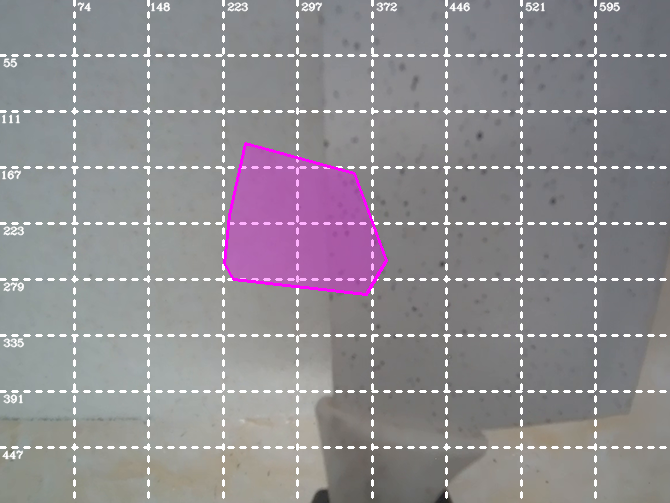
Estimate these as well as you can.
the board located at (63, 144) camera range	123mm
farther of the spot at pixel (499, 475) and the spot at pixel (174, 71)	the spot at pixel (499, 475)
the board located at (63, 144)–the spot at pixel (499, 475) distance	176mm
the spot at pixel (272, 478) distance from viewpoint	151mm
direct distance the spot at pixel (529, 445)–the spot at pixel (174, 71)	161mm
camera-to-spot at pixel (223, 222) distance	123mm
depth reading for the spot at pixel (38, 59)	117mm
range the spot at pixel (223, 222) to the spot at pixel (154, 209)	21mm
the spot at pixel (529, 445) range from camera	134mm
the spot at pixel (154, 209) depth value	125mm
